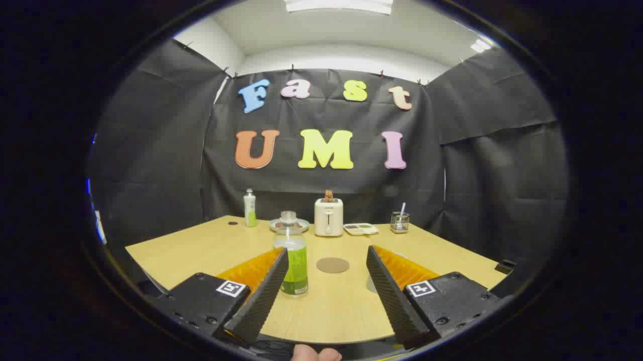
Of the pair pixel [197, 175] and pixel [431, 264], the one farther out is pixel [197, 175].
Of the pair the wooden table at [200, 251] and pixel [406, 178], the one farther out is pixel [406, 178].
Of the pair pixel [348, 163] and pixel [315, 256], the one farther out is pixel [348, 163].
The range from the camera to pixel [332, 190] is 98.5 cm.
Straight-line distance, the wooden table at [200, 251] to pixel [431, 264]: 69.3 cm.
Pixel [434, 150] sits 97.5 cm from the camera.
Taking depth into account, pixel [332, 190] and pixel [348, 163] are 21.8 cm apart.
